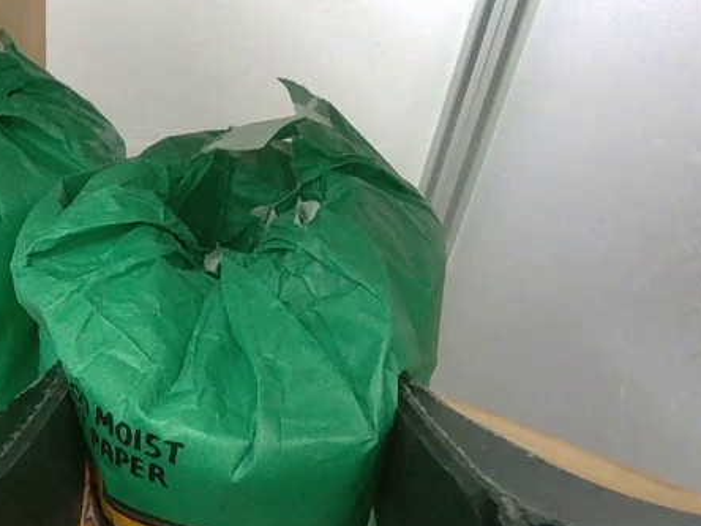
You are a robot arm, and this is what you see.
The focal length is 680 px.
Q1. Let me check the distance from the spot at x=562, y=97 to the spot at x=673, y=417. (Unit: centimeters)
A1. Between the spot at x=562, y=97 and the spot at x=673, y=417, the distance is 21.3 centimeters.

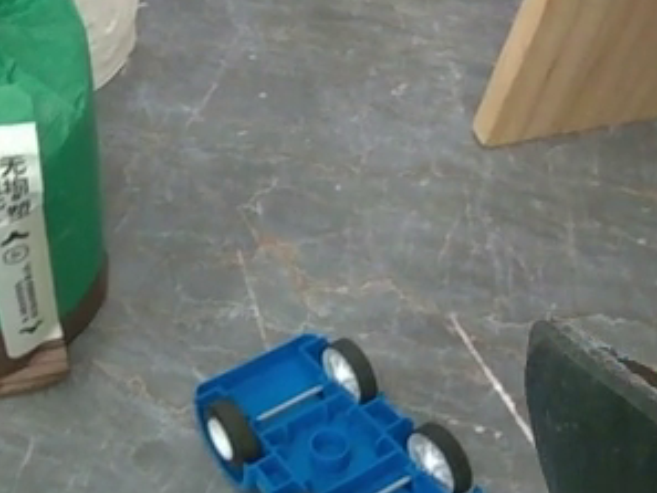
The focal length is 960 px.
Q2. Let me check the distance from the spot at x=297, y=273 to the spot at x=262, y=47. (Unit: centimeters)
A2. Between the spot at x=297, y=273 and the spot at x=262, y=47, the distance is 13.6 centimeters.

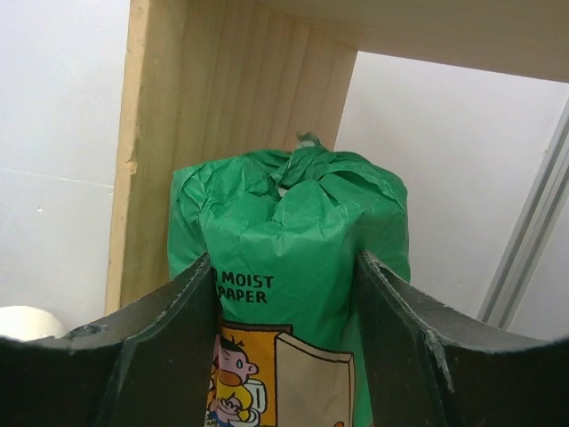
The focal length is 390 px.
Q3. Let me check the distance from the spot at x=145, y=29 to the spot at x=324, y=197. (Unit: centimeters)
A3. Between the spot at x=145, y=29 and the spot at x=324, y=197, the distance is 11.2 centimeters.

